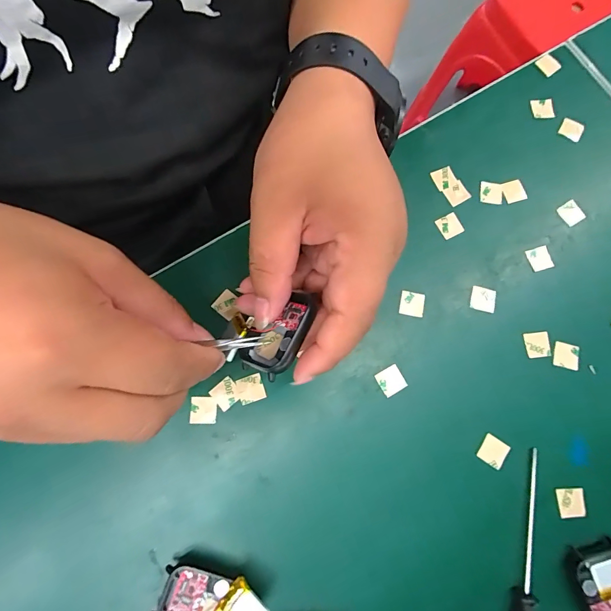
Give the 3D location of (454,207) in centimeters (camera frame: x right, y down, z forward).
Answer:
(10.2, -6.7, 24.5)

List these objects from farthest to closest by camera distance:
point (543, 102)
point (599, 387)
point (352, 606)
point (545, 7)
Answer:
point (545, 7) > point (543, 102) > point (599, 387) > point (352, 606)

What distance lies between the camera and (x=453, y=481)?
0.691 feet

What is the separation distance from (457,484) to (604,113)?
0.940 feet

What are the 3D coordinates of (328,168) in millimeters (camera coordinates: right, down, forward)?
(10, -60, 156)

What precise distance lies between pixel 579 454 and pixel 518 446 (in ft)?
0.12

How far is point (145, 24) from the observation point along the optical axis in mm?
191

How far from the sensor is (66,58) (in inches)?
7.37

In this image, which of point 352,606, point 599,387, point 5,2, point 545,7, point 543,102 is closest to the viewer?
point 5,2

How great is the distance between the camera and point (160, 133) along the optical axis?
0.23 metres

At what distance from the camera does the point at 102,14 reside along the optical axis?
6.78 inches

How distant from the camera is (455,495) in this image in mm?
209

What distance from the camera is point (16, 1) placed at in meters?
0.15

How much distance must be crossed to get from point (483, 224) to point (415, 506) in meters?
0.19

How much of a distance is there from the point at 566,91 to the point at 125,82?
0.31 metres

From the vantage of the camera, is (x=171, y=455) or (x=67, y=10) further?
(x=171, y=455)

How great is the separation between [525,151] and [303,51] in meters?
0.18

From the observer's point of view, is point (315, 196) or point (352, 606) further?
point (352, 606)

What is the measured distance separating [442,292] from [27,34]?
0.844 ft

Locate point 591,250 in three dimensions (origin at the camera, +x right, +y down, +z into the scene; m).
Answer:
(0.195, -0.037, 0.243)

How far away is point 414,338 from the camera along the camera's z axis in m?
0.23

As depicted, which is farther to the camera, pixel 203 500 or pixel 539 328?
pixel 539 328

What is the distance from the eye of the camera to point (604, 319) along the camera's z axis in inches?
9.21
